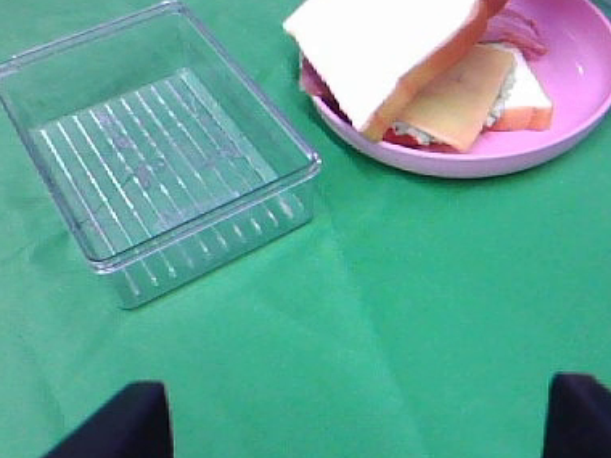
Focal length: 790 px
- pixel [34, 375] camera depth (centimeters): 41.8
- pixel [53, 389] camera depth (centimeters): 41.1
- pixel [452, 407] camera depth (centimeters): 38.7
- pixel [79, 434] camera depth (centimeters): 10.0
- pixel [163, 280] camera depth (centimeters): 43.6
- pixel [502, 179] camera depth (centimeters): 48.2
